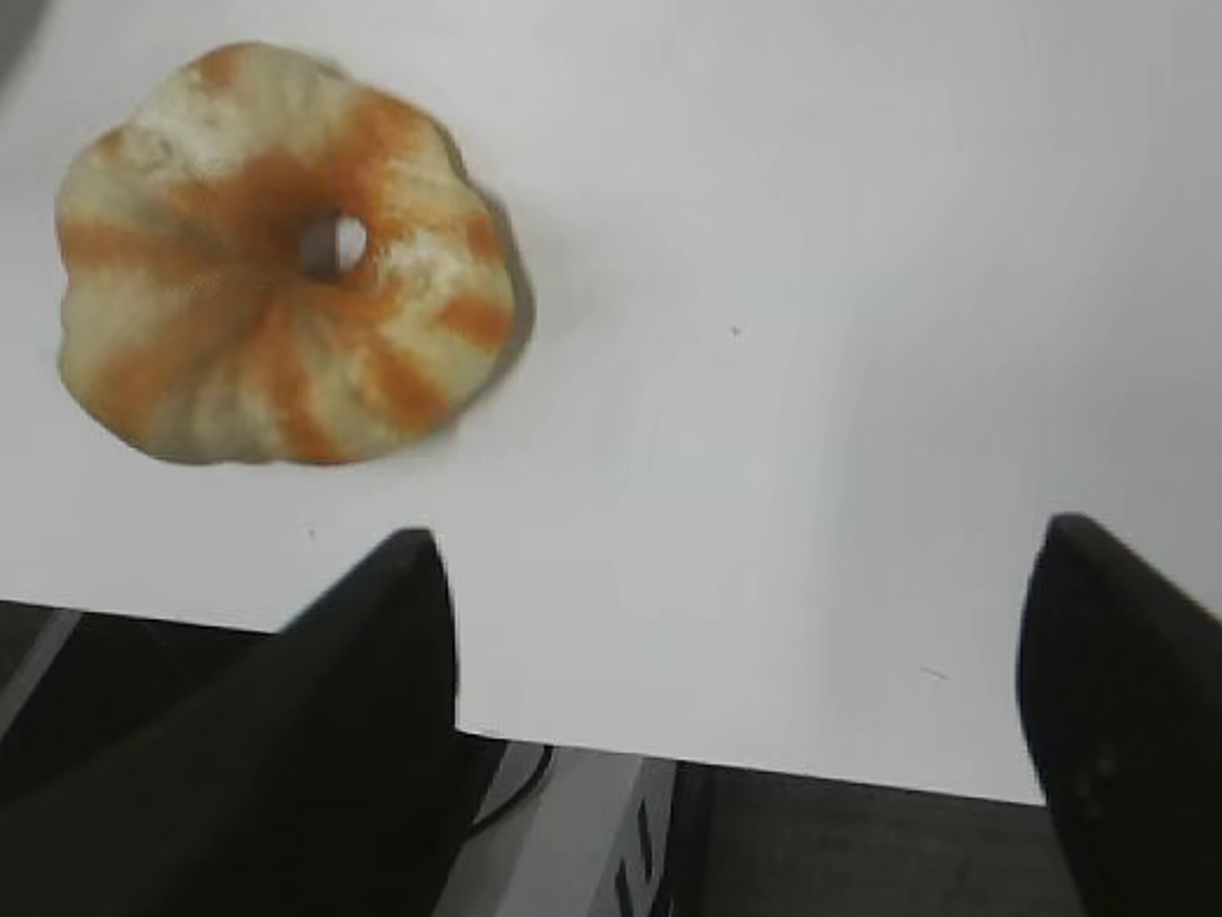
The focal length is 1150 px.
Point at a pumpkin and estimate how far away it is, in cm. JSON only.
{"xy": [284, 256], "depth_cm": 28.4}
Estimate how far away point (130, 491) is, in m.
0.32
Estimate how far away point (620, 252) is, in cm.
30.3
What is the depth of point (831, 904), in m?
1.18
